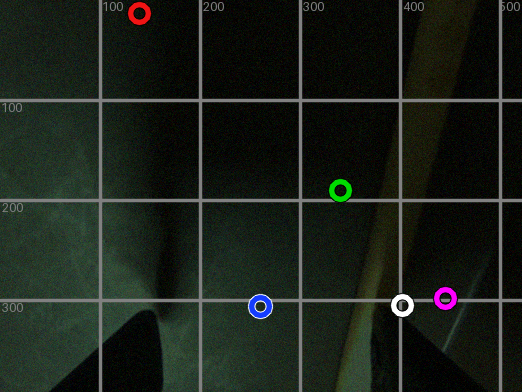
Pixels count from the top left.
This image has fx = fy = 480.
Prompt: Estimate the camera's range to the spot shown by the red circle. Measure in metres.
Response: approximately 0.078 m

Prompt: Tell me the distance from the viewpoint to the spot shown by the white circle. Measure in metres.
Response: approximately 0.107 m

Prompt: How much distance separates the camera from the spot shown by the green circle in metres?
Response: approximately 0.094 m

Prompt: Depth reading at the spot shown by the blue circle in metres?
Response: approximately 0.106 m

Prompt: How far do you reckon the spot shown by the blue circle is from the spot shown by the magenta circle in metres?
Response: approximately 0.041 m

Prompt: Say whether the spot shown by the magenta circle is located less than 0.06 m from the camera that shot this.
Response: no

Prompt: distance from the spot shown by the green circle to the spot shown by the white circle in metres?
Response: approximately 0.032 m

